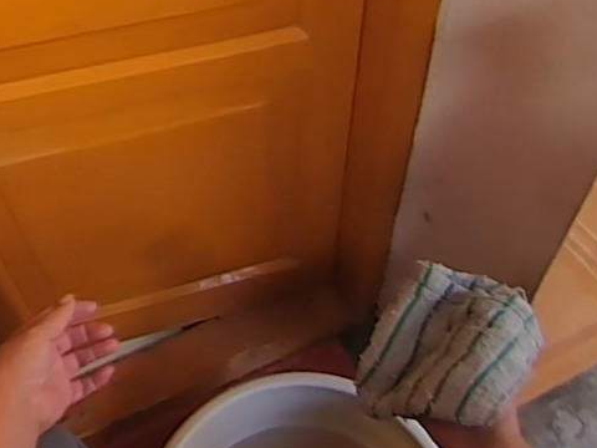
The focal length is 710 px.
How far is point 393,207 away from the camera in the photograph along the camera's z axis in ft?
3.088

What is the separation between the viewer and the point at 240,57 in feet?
2.423

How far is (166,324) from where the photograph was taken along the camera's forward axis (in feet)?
3.605

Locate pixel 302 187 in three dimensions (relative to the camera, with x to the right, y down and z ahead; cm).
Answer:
(0.6, -4.8, 93.3)

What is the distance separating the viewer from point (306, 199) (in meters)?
0.953

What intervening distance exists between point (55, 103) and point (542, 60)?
1.549 feet

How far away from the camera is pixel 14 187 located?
0.782 metres

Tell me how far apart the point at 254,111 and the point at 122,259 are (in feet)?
0.967

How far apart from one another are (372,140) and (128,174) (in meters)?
0.296

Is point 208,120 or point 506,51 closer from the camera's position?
point 506,51

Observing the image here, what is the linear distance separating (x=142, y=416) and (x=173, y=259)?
0.228 meters

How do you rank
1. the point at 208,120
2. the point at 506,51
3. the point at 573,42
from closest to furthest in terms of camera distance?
the point at 573,42
the point at 506,51
the point at 208,120

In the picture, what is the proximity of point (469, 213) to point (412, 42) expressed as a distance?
21.0 centimetres

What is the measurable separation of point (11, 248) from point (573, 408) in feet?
2.713

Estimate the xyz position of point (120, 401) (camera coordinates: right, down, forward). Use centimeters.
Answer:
(-26.8, 26.6, 105.3)

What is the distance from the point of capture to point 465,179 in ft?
2.612

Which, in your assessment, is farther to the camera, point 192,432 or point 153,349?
point 153,349

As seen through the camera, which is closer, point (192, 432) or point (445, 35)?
point (445, 35)

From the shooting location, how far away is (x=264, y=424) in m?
0.858

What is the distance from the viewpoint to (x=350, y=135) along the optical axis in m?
0.868

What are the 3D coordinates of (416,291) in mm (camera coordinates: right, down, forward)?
(105, 61, 640)

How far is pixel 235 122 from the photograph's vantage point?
81.8cm

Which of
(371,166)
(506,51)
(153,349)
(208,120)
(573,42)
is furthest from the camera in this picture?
(153,349)
